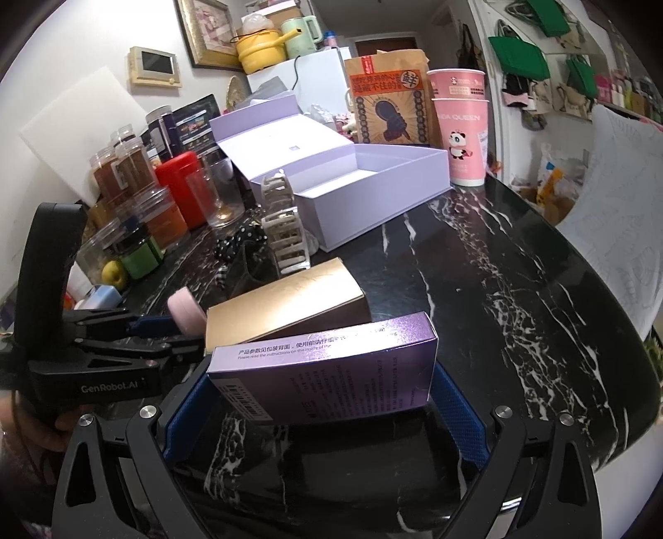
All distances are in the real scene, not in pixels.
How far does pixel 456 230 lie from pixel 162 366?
27.6 centimetres

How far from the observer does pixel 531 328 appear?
12.8 cm

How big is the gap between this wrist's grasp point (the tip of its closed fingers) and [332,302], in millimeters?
29

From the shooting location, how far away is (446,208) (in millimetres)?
279

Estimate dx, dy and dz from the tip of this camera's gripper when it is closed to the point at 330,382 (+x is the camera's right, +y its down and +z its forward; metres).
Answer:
(0.000, 0.002, -0.036)

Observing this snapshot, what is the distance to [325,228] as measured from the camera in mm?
245

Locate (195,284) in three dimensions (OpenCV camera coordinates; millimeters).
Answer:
(-159, 2, 281)

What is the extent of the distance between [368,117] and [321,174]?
0.484ft

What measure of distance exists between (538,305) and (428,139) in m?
0.35

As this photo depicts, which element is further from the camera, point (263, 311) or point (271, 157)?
point (271, 157)

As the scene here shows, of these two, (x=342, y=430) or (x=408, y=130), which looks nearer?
(x=342, y=430)

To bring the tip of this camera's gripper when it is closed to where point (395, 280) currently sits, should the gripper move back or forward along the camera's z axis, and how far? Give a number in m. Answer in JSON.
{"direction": "forward", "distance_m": 0.072}

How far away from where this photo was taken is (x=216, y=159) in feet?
1.65

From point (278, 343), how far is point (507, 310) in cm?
15.5

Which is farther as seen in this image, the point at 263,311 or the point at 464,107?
the point at 464,107

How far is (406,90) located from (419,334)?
440 millimetres

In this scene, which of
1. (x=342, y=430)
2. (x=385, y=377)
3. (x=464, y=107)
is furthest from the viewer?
(x=464, y=107)

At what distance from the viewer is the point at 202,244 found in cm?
38.2

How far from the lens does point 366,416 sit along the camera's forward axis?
0.11 meters

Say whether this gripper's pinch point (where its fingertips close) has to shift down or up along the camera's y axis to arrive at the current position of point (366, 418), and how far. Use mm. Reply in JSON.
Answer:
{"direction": "down", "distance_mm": 35}

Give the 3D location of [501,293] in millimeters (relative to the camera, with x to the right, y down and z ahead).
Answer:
(131, 8, 159)

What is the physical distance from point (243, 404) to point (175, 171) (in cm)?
46.3

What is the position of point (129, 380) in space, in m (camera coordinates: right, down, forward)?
(-0.100, 0.049, 0.094)

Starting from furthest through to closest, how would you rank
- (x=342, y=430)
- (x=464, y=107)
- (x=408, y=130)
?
(x=408, y=130), (x=464, y=107), (x=342, y=430)

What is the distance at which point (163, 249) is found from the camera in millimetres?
390

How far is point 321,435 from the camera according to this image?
119mm

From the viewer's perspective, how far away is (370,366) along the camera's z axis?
88 millimetres
